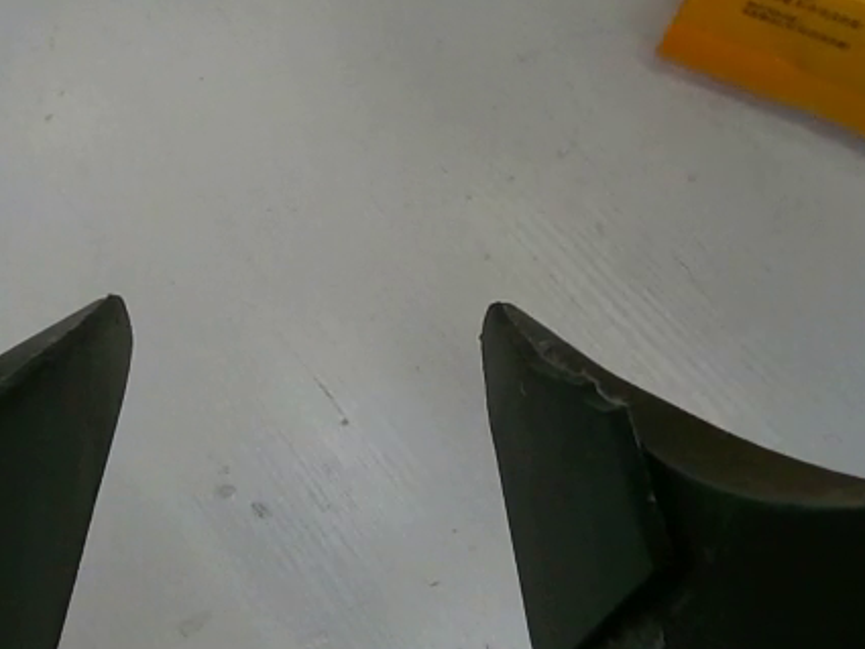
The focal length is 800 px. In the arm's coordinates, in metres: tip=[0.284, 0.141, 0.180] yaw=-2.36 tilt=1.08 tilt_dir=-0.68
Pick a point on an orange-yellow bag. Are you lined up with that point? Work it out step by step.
Orange-yellow bag: pixel (837, 1)
Going straight down, the gripper lands at: (400, 351)
Error right in the image ≈ 0.138 m
Error up in the image ≈ 0.100 m
Image right, in the arm's axes = (cos(yaw), sin(yaw)) = (cos(-2.36), sin(-2.36)) = (-0.710, -0.704)
Image up, in the arm's axes = (-sin(yaw), cos(yaw)) = (0.704, -0.710)
Move = error right × image right + error up × image up = 0.138 × (-0.710, -0.704) + 0.100 × (0.704, -0.710) = (-0.028, -0.168) m
Goal = tip + move = (0.284, 0.141) + (-0.028, -0.168) = (0.256, -0.027) m
Length of the move = √((-0.028)² + (-0.168)²) = 0.170 m
Lined up (within 0.02 m)? 0.170 ≥ 0.02, so no
